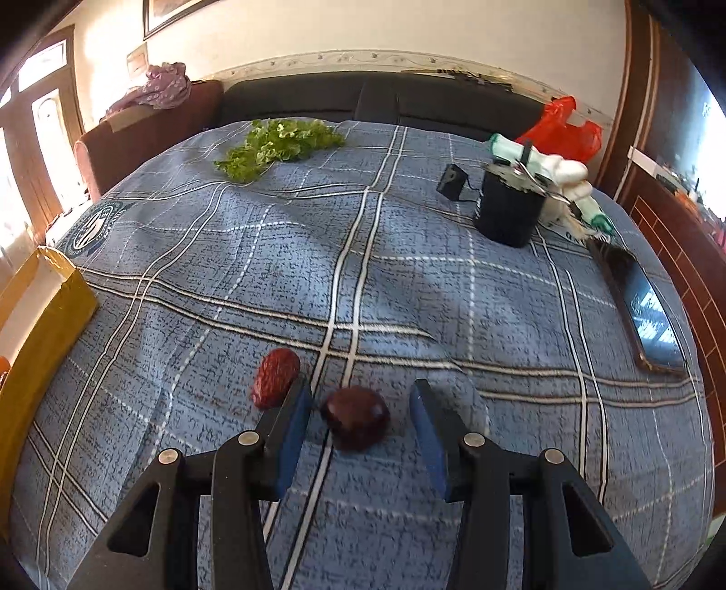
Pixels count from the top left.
Question: What's the range from the camera to the spot at 237,405? In inches, please. Roughly is fine.
Answer: 5 inches.

Question: Find which of the spot at 243,469 and the wrinkled red date at pixel 275,377 lies farther from the camera.
Answer: The wrinkled red date at pixel 275,377.

Question: between the spot at 554,263 and the spot at 324,430 which is further from camera
Answer: The spot at 554,263.

Question: Work out how far the round dark plum at pixel 355,418 is from the camera's viewpoint. In inches, please. Roughly is fine.
Answer: 4 inches.

Question: Depth to the spot at 235,219, please. In inches, please. Roughly is fine.
Answer: 8 inches.

Question: Am I right that the spot at 566,357 is closer to the camera than the spot at 185,144, or not? Return a boolean.
Answer: True

Question: Now find how far the spot at 566,357 is from the spot at 235,219. In inches, please. Roughly is fine.
Answer: 10 inches.

Question: Give the 3D distance separating the spot at 243,469 and the wrinkled red date at pixel 275,377. In inches, please. Roughly is fine.
Answer: 2 inches.

